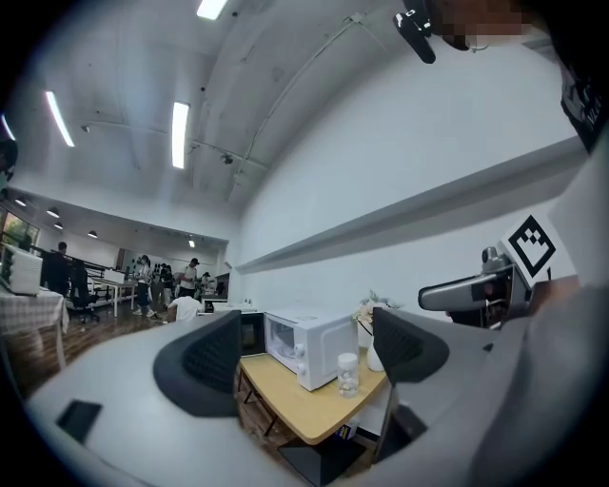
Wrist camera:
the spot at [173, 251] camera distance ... 3.920 m.
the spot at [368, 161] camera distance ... 0.749 m.
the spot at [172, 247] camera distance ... 3.917 m.
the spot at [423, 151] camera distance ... 0.495 m.
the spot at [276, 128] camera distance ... 1.658 m.
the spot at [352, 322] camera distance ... 0.552 m.
